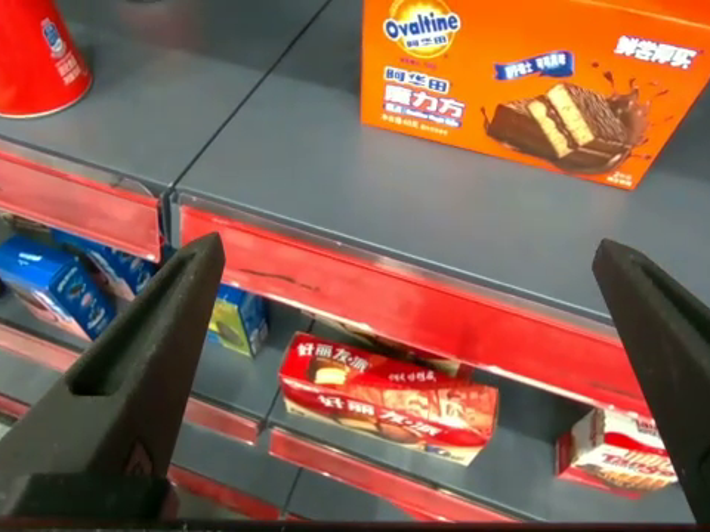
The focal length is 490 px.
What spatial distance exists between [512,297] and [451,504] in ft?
1.446

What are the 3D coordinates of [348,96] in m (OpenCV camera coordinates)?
(-0.004, -0.119, 0.339)

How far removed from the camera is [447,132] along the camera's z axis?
30.1cm

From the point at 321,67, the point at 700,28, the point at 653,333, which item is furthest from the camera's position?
the point at 321,67

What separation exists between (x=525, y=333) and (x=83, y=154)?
27.9 cm

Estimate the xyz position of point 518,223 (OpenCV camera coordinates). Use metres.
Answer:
(0.094, -0.024, 0.272)

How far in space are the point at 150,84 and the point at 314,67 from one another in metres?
0.116

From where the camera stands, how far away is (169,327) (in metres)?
0.090

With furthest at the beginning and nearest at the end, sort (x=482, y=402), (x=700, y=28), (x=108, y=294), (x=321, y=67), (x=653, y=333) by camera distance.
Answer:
(x=108, y=294) > (x=482, y=402) > (x=321, y=67) > (x=700, y=28) > (x=653, y=333)

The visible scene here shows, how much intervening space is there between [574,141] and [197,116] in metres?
0.238

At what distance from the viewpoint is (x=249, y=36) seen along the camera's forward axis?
1.253ft

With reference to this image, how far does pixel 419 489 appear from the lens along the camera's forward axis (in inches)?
23.12

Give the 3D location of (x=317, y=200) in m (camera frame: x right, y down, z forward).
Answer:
(-0.021, -0.038, 0.281)

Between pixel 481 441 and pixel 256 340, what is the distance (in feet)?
1.049

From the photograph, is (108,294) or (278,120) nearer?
(278,120)

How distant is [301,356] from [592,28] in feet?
1.411

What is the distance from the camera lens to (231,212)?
0.274 m

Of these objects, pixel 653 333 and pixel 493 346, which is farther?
pixel 493 346

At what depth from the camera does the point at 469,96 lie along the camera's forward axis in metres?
0.277

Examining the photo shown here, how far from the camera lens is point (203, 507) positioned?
36.68 inches

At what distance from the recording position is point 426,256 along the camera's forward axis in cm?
25.8

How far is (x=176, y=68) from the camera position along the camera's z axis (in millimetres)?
355

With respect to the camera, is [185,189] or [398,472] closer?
[185,189]
